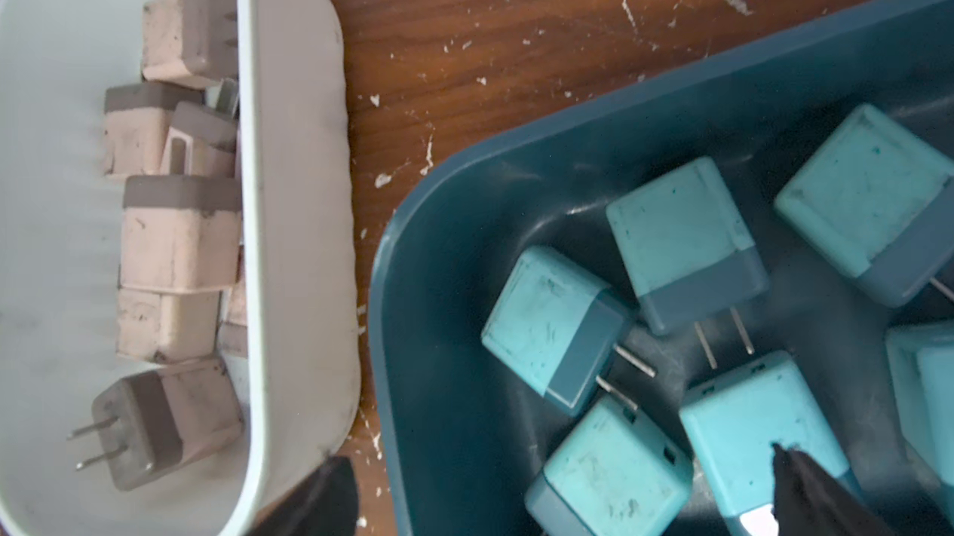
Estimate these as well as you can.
### How far does the hand need to go straight ahead to be even with the dark teal tub at column 397, row 291?
(A) 7.4 cm (B) 24.7 cm (C) 11.0 cm (D) 16.5 cm
(A) 7.4 cm

### Looking at the gripper, is the dark teal tub at column 397, row 291 off to its left or its right?
(A) right (B) left
(B) left

### What's the distance from the claw tips to the teal plugs at column 685, row 227?
(A) 17.9 cm (B) 9.5 cm
(B) 9.5 cm

